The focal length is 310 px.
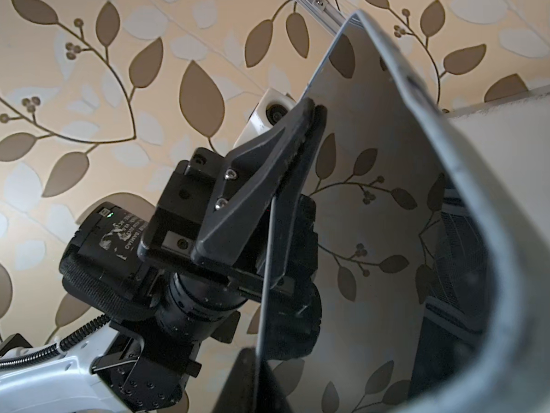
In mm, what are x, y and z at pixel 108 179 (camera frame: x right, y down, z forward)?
(-347, -55, 657)

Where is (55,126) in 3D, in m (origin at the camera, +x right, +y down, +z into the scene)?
(-0.440, -0.151, 0.626)

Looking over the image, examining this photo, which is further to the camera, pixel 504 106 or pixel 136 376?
pixel 504 106

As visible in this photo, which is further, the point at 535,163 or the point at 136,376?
the point at 535,163

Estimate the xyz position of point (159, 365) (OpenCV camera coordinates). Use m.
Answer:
(-0.093, 0.119, 0.260)

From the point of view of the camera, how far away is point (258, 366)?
0.091 m

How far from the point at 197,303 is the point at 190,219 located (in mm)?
69

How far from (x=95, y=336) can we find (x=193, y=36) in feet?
1.935

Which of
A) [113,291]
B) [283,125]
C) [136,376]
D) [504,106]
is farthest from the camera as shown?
[504,106]

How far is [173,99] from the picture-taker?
67.1 centimetres

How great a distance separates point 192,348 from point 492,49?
644mm

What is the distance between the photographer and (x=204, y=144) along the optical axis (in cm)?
69.3

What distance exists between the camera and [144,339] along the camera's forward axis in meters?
0.257

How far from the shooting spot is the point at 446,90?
680mm

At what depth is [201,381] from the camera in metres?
0.741

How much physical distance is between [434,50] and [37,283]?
91.9 centimetres

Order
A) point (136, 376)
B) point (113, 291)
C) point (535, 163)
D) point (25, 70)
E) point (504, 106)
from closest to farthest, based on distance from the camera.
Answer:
1. point (113, 291)
2. point (136, 376)
3. point (535, 163)
4. point (504, 106)
5. point (25, 70)

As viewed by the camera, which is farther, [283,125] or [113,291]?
[113,291]

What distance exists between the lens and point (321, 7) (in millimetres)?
687

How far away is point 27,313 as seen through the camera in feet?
2.131

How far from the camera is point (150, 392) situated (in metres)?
0.275

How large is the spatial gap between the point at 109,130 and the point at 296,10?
19.27 inches

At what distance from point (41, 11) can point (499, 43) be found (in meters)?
0.854
